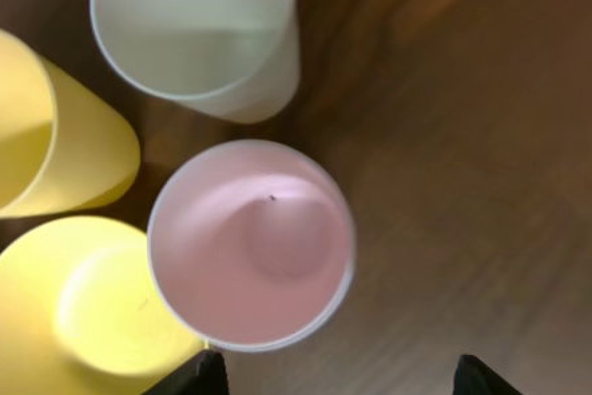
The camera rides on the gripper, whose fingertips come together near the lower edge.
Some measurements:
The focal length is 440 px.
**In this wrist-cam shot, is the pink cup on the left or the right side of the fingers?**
left

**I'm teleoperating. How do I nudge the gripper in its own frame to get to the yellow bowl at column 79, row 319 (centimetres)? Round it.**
left by 15, then down by 8, then forward by 13

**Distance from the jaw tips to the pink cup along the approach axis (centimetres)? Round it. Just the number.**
14

